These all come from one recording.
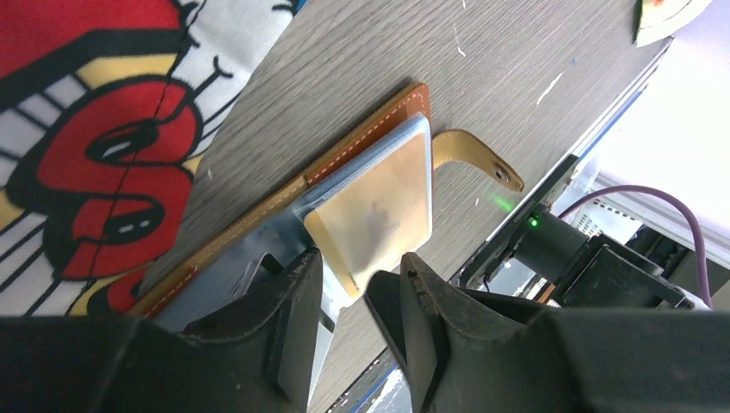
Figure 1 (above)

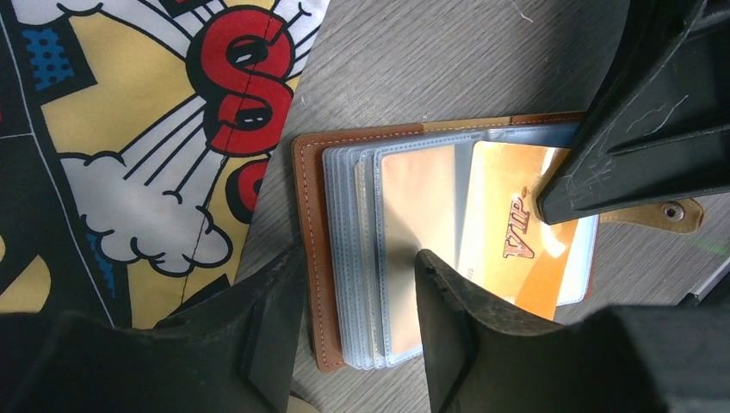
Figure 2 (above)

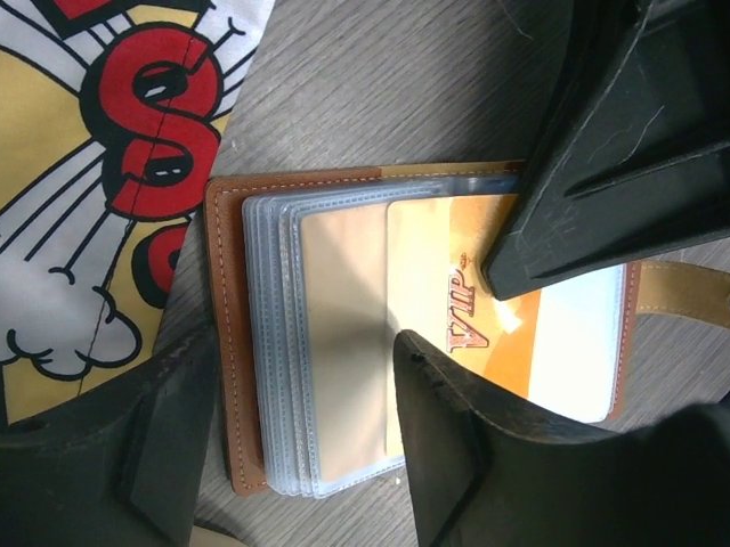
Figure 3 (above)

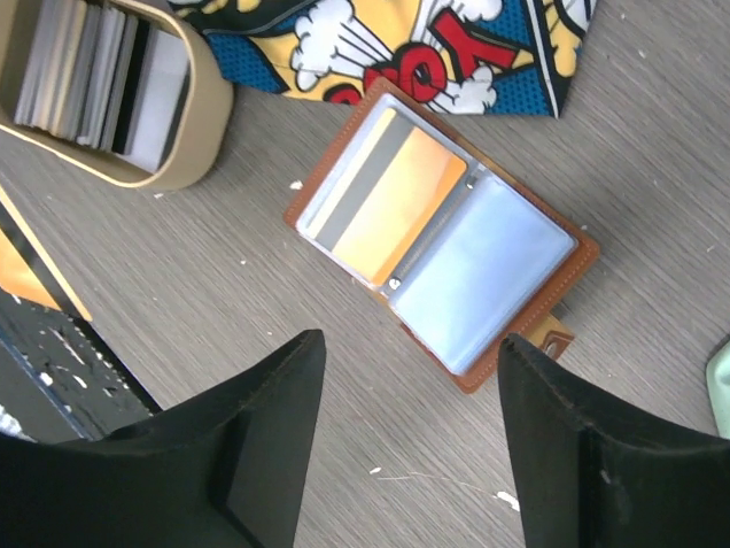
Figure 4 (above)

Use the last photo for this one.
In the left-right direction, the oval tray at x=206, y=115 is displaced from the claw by 0.118 m to the left.
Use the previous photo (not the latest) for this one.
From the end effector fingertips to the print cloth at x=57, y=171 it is 0.080 m.
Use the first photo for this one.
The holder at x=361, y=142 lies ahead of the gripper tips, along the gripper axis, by 0.017 m.
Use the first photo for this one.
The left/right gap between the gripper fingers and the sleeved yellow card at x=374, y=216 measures 0.006 m to the right.
